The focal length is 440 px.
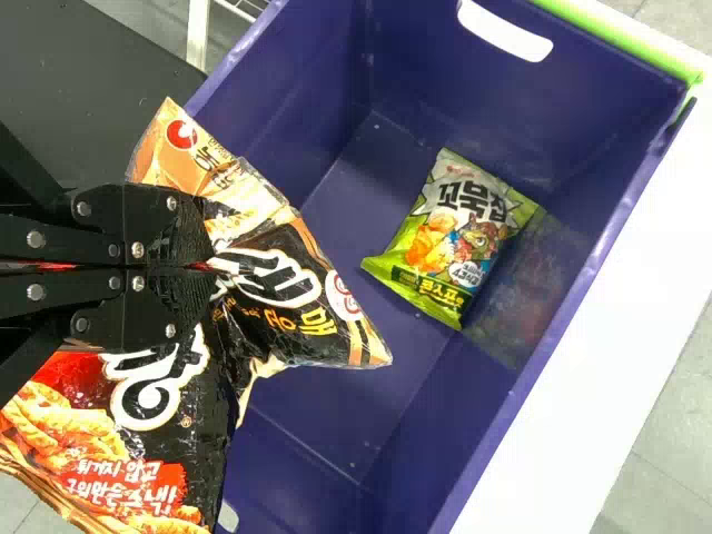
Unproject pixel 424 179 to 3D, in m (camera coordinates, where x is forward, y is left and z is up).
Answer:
(0.379, -0.055, 0.073)

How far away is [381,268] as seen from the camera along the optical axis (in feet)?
1.180

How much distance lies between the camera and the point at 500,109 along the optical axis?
12.14 inches

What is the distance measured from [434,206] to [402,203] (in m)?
0.030

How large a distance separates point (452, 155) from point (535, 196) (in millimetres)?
77

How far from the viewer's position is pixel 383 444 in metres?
0.342

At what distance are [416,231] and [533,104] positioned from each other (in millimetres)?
127

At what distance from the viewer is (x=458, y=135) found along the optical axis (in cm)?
35.5

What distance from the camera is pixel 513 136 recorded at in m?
0.320

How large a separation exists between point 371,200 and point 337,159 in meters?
0.049

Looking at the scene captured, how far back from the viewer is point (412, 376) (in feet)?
1.154

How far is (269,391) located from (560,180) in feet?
0.904

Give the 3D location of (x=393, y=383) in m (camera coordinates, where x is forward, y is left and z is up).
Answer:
(0.351, -0.026, -0.096)

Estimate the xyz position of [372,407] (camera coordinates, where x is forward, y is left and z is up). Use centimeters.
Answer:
(34.9, -0.9, -11.4)

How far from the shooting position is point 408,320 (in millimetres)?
360

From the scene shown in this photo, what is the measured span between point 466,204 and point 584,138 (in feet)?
0.325

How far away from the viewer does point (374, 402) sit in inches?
13.75

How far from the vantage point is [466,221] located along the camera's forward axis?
35.1cm
